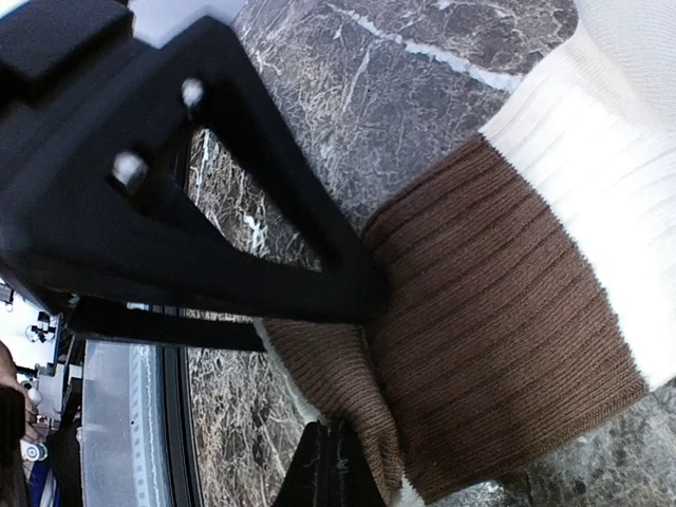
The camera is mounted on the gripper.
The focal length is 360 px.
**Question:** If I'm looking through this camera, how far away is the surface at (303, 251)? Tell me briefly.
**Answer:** The depth of the surface at (303, 251) is 14.2 cm.

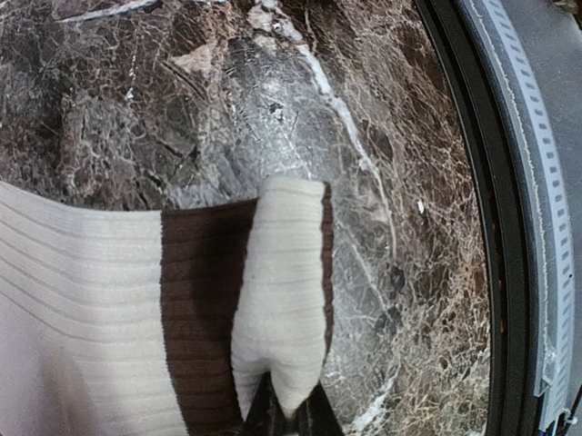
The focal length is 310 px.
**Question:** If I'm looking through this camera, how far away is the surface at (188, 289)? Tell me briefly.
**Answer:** The depth of the surface at (188, 289) is 8.7 cm.

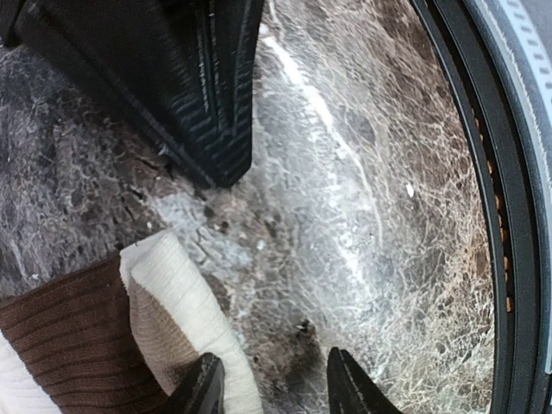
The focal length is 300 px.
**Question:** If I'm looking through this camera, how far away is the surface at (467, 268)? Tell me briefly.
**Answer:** The depth of the surface at (467, 268) is 11.3 cm.

